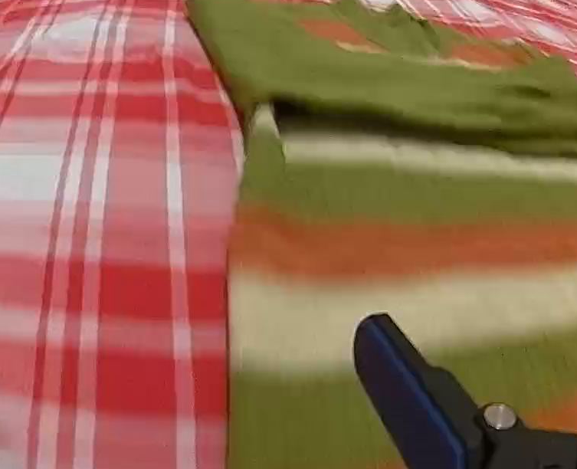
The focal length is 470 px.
**How far back from the lens is point (437, 386) (centimetres)? Reply in plain English.**
The depth of point (437, 386) is 9.0 cm.

**please estimate depth for the red-and-white plaid bedcover at (49, 197)
Use centimetres. Reply in plain English.**
The distance between the lens and the red-and-white plaid bedcover at (49, 197) is 20.2 cm.

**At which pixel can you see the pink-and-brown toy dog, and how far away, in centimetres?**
I can't tell, because I don't see any pink-and-brown toy dog.

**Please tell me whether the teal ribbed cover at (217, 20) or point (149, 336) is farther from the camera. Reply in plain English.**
I can't tell, because I don't see any teal ribbed cover.

**distance camera point (355, 387)
Use centimetres. Reply in plain English.**
Relative to the camera, point (355, 387) sits at a depth of 18.4 cm.

**How long would a straight line from point (486, 357) to the sweater at (439, 212) be (centimetres)? Reply in plain English.**
From point (486, 357) to the sweater at (439, 212) it is 8.7 cm.

